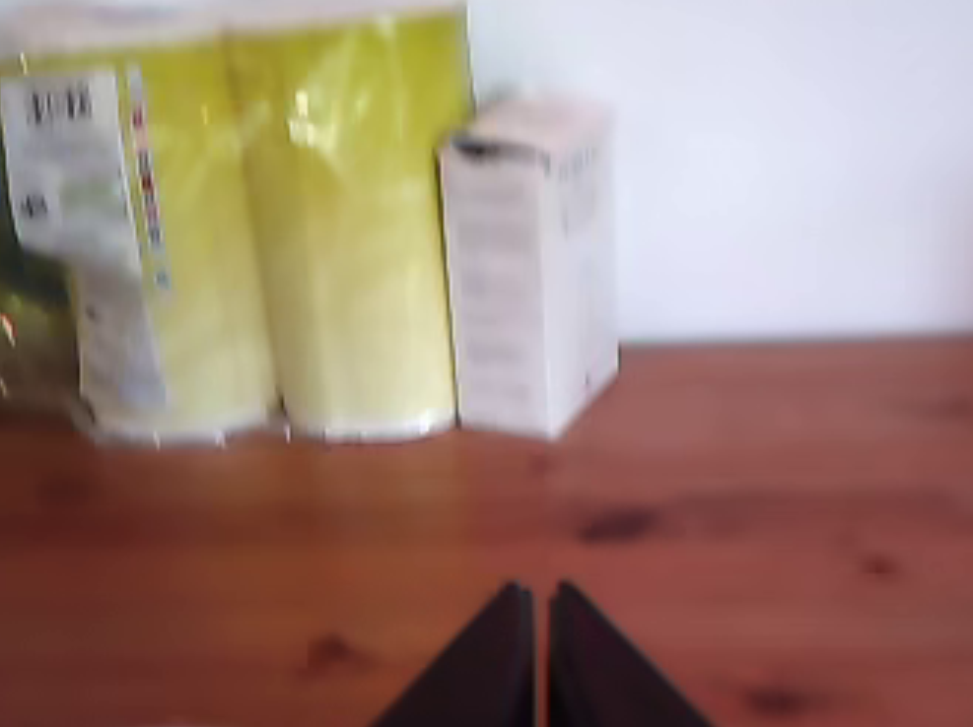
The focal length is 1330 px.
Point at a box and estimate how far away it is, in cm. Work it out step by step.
Pixel: (527, 172)
Opposite edges: (524, 98), (534, 432)
Size in pixels = √((534 - 524)² + (432 - 98)²) = 334 px
Real size ≈ 16.8 cm
Depth = focal length · real size / size in pixels = 1330 · 16.8 / 334 = 66.9 cm
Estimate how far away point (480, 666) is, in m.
0.11
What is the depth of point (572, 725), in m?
0.10
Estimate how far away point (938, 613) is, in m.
0.50
